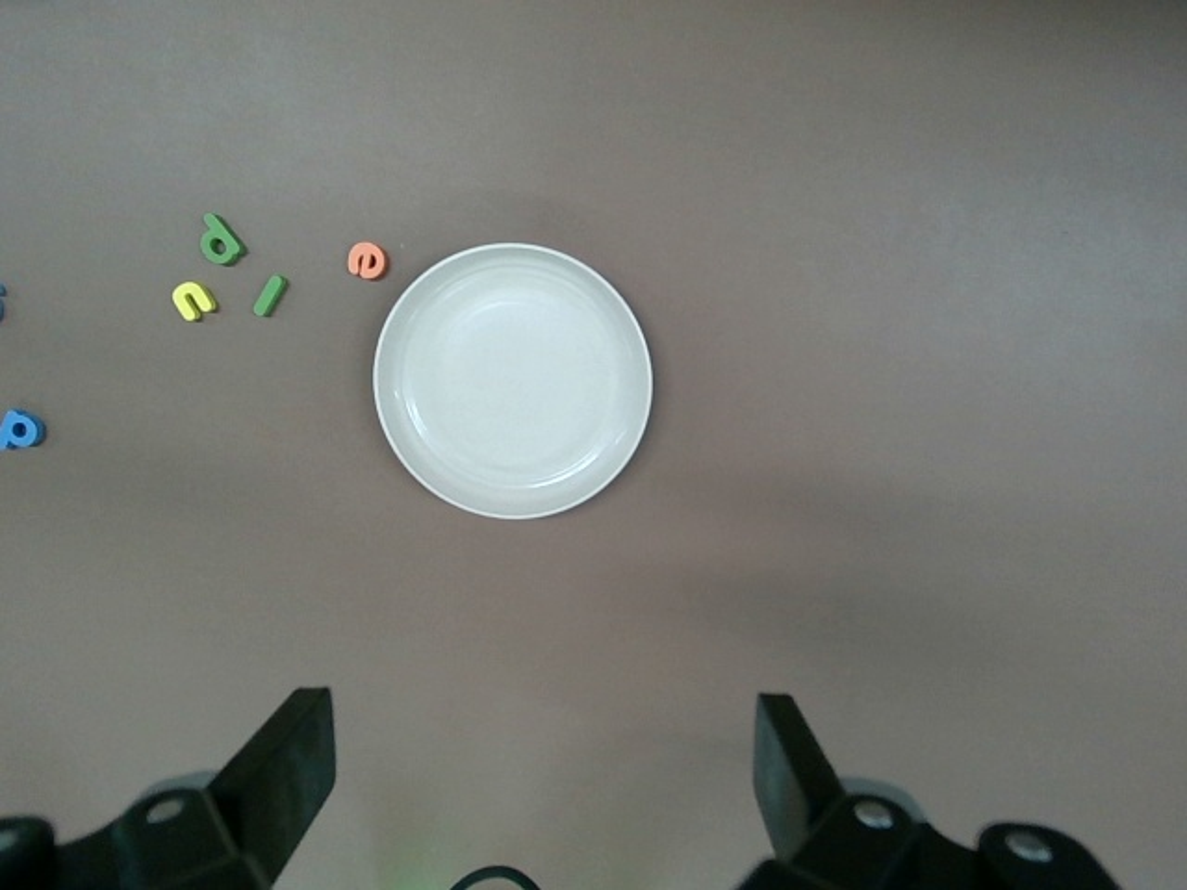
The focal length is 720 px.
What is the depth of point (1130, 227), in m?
0.516
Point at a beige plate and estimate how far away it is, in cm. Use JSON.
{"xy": [510, 379], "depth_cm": 53.2}
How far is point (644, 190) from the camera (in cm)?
50.7
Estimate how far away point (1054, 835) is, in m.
0.097
